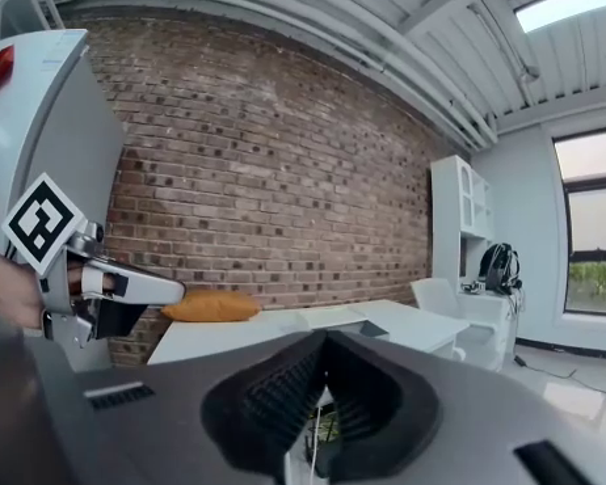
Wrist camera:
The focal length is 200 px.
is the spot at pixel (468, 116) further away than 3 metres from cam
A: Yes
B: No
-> B
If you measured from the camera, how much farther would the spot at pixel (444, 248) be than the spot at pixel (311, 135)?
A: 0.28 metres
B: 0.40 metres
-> A
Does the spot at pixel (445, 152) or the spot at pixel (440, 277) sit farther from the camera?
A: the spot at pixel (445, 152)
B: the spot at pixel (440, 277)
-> A
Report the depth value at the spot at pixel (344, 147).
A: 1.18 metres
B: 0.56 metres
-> A
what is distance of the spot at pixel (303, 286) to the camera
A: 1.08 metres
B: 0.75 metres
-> A
